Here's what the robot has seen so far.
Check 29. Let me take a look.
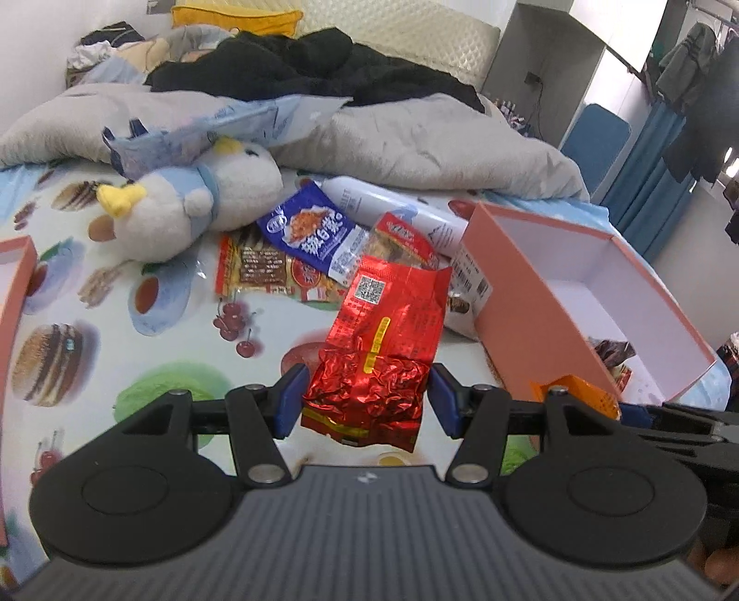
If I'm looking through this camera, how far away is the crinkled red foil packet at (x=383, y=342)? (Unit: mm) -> about 156 millimeters
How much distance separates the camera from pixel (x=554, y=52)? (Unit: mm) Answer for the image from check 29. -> about 1584 millimeters
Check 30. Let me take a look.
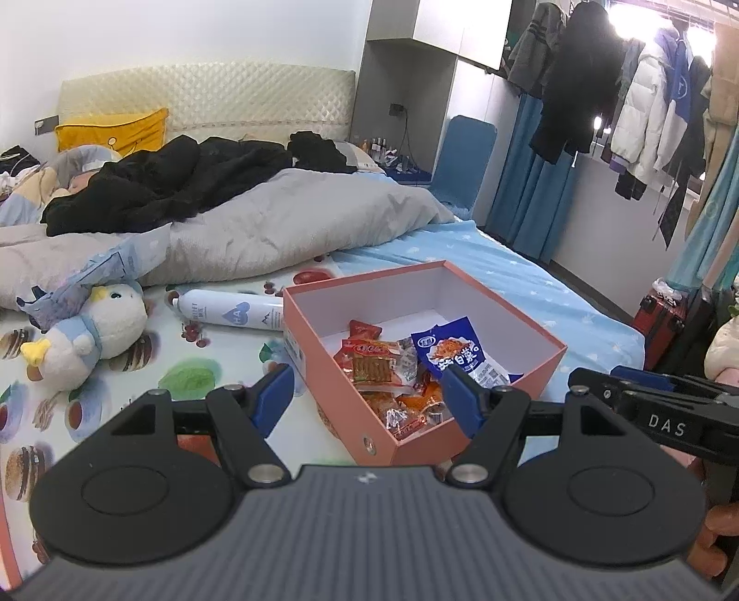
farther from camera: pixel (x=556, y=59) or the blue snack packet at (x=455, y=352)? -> pixel (x=556, y=59)
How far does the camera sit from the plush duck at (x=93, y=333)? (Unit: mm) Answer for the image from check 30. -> about 390 millimeters
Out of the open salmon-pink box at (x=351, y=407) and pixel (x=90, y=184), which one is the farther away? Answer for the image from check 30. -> pixel (x=90, y=184)
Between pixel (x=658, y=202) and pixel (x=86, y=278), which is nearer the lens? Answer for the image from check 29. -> pixel (x=86, y=278)
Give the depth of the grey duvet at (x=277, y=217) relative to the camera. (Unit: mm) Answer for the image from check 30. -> about 807 millimeters
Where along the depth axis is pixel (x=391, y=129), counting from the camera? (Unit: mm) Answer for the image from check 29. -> about 652 millimeters
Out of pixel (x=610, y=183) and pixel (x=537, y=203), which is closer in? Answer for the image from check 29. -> pixel (x=537, y=203)
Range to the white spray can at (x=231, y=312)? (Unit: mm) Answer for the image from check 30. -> about 557 millimeters
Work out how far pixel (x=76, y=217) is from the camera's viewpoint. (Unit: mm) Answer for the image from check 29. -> about 350 millimeters
